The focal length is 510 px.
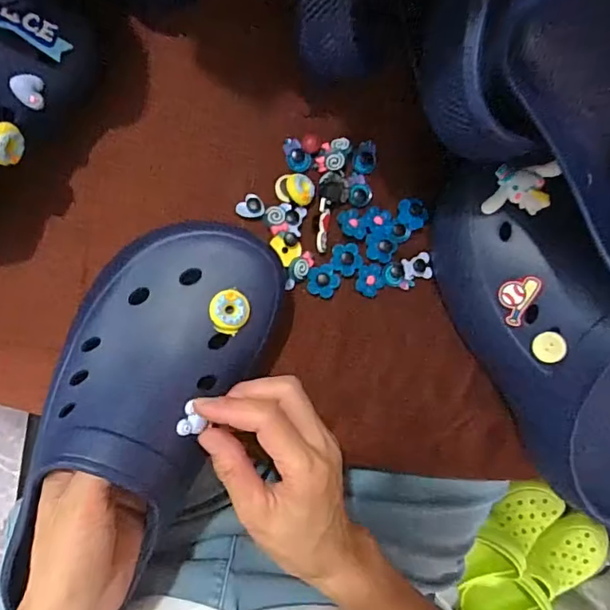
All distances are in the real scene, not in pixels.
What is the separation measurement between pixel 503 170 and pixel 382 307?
5.14 inches

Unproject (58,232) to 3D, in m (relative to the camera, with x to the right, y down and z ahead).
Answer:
(-0.177, -0.052, 0.364)

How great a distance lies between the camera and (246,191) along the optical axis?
383mm

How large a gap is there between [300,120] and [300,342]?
0.170 m

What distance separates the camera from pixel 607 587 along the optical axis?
1.029 meters

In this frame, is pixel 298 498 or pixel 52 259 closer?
pixel 298 498

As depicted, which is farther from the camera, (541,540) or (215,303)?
(541,540)

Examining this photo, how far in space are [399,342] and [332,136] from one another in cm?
16.8

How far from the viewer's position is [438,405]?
1.356 ft

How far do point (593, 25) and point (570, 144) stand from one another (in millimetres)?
67

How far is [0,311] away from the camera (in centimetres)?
36.2

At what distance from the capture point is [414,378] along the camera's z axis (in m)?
0.406

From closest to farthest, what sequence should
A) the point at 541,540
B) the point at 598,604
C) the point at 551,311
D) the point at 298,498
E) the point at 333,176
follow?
the point at 298,498 < the point at 551,311 < the point at 333,176 < the point at 541,540 < the point at 598,604

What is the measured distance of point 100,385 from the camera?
0.968ft

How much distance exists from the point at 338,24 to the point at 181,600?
1.366ft

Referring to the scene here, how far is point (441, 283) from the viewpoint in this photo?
1.310ft

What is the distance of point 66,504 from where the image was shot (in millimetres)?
258

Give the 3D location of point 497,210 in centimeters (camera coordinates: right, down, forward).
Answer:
(13.7, -6.7, 36.0)

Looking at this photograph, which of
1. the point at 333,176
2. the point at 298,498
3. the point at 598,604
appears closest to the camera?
the point at 298,498

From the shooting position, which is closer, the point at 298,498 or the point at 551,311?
the point at 298,498

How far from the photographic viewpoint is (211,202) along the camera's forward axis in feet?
1.249

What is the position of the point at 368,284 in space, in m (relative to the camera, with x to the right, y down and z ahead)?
(0.049, -0.016, 0.388)

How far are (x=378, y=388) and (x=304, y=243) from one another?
0.421 feet
